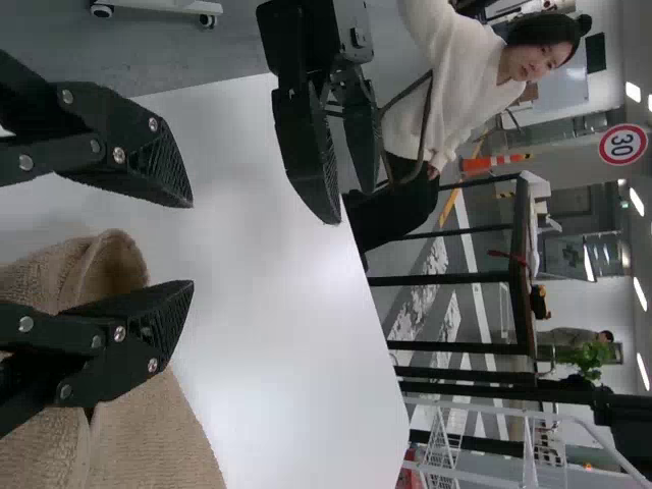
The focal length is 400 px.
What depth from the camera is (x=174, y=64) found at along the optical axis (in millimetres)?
1547

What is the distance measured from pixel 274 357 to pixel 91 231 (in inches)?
8.10

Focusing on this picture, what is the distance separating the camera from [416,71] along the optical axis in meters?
3.87

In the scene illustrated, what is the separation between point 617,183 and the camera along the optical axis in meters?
5.64

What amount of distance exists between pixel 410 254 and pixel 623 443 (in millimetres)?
1958

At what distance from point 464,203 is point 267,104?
498.0 centimetres

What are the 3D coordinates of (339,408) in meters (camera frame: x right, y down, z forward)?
(0.011, 0.201, 0.484)

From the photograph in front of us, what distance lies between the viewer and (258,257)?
0.38m

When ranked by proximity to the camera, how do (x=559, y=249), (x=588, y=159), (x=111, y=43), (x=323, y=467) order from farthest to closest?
(x=588, y=159)
(x=559, y=249)
(x=111, y=43)
(x=323, y=467)

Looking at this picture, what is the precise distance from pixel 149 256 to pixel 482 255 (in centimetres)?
593.5

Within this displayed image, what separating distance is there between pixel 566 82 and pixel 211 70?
5.56m

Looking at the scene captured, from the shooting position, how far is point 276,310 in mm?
397

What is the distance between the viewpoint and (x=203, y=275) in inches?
12.60

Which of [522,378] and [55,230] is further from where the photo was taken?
[522,378]

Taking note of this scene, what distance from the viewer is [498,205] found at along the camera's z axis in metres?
7.12

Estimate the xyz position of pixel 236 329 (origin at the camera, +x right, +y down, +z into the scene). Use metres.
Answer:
(-0.081, 0.076, 0.348)

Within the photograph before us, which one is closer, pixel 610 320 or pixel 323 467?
pixel 323 467

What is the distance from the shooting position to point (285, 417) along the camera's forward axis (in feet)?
1.29

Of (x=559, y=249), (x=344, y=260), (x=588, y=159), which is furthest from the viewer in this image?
(x=588, y=159)

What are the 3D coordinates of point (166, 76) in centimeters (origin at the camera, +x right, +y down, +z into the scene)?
(-62.2, -62.9, 151.2)

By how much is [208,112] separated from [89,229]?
14.8 cm

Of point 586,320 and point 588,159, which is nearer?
point 588,159

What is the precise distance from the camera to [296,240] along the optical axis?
0.44 metres
